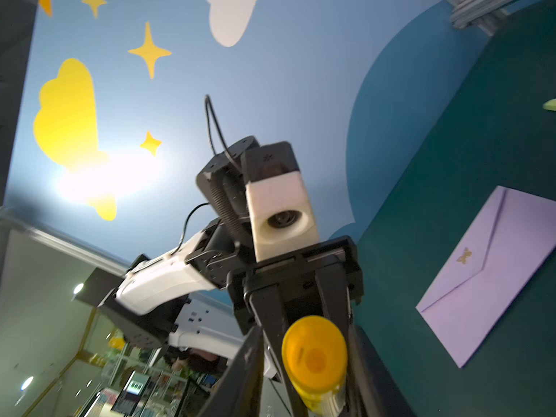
Subtracting the camera distance of the lilac envelope at (521, 224) from that of the glue stick at (313, 348), is the result positive or negative?

negative

In a camera coordinate system whose z axis points into the scene, would the glue stick at (313, 348) sit at a higher z than the lilac envelope at (521, 224)?

no

If you scatter-plot the objects' pixel coordinates on matplotlib's default y-up axes without inverting them, which of the lilac envelope at (521, 224) or the glue stick at (313, 348) is plotted lower?

the lilac envelope

If this photo were flipped horizontally, left to right, would the glue stick at (313, 348) be on the right or left side of the lilac envelope at (521, 224)?

right

If the screen darkens row by row starting at the bottom, which of the lilac envelope at (521, 224) or the glue stick at (313, 348) goes dark first?

the glue stick

Suppose the picture is spun 180°: on which side of the lilac envelope at (521, 224) does the glue stick at (313, 348) land, right or left?

right

